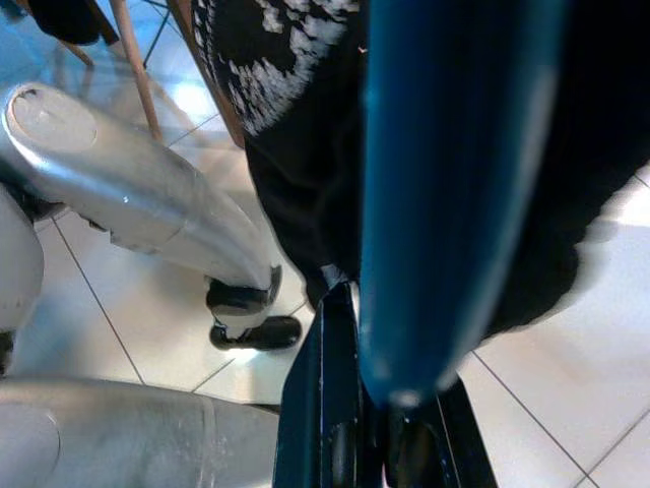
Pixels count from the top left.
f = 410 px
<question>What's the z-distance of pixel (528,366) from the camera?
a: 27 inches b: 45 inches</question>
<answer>a</answer>
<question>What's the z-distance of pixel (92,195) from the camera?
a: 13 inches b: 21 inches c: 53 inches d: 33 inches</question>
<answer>a</answer>
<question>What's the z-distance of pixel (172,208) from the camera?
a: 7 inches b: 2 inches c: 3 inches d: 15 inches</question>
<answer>d</answer>
